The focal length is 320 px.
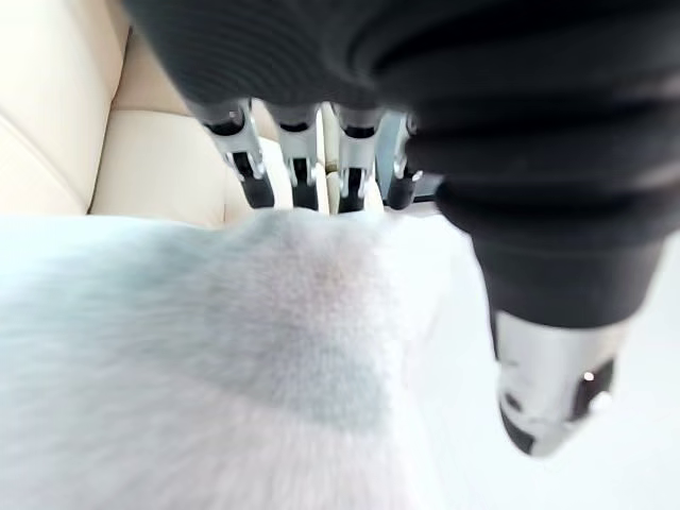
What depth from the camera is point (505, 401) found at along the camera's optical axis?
7.8 cm

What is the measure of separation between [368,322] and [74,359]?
7.6 centimetres

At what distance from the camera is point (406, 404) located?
0.09 m

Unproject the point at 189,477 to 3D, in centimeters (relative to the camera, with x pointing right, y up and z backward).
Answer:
(-3.2, -4.3, -6.4)

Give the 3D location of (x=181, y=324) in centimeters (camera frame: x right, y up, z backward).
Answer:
(-5.5, -2.0, -10.5)

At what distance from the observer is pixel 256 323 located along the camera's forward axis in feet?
0.35

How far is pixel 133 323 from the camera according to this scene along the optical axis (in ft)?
0.32

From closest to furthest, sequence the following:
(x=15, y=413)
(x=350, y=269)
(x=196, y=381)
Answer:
(x=15, y=413) < (x=196, y=381) < (x=350, y=269)

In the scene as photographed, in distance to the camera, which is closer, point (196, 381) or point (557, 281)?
point (557, 281)

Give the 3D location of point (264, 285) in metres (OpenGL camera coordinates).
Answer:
(-0.030, -0.007, -0.115)

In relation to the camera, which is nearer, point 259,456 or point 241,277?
point 259,456

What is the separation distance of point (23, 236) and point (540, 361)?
160 mm

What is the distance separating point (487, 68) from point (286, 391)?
85mm

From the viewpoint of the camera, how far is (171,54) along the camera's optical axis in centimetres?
5.6

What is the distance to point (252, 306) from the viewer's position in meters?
0.11

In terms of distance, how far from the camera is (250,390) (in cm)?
8.9

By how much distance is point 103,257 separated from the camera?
0.12 metres

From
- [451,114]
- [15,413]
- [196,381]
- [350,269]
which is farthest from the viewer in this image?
[350,269]

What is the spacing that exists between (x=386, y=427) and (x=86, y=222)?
0.14m

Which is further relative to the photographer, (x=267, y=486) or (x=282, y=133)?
(x=282, y=133)

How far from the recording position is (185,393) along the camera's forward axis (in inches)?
3.29
